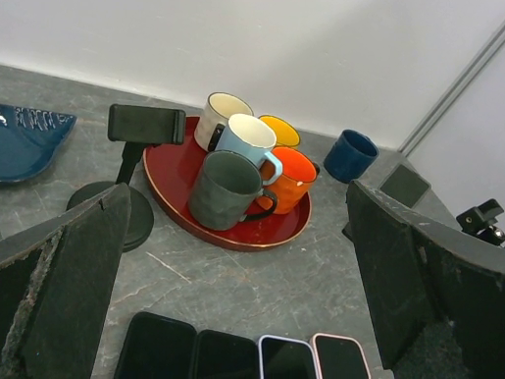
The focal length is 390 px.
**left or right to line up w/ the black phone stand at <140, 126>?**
Left

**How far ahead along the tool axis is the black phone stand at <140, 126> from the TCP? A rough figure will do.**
175 millimeters

